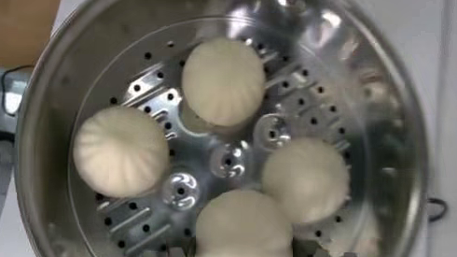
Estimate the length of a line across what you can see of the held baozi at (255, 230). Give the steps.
Real size ≈ 7.1 cm
Edges: (196, 230), (292, 230)
Size in pixels = 292 − 196 = 96 px
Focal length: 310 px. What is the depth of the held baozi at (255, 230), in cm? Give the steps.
Depth = focal length × real size ÷ size in pixels = 310 × 7.1 ÷ 96 = 22.9 cm
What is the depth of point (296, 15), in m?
0.272
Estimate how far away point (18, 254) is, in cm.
39.1
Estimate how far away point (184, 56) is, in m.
0.298
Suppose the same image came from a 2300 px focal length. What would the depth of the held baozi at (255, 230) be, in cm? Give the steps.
Depth = focal length × real size ÷ size in pixels = 2300 × 7.1 ÷ 96 = 170.1 cm
